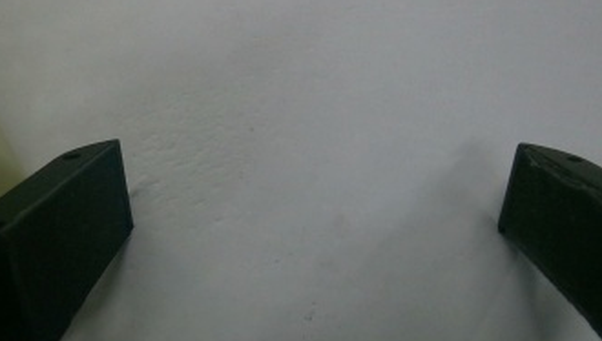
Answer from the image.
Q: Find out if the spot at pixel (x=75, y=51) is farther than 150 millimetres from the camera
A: no
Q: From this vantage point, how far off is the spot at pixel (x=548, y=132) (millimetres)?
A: Approximately 117 millimetres.
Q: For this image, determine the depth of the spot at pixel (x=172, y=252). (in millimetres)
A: I'd say 96 millimetres.
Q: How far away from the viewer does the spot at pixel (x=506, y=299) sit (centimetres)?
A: Maybe 9.6 centimetres.
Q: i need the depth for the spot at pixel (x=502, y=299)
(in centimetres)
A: The camera is 9.6 centimetres from the spot at pixel (x=502, y=299).
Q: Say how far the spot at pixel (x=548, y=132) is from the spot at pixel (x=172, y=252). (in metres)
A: About 0.110 metres apart.
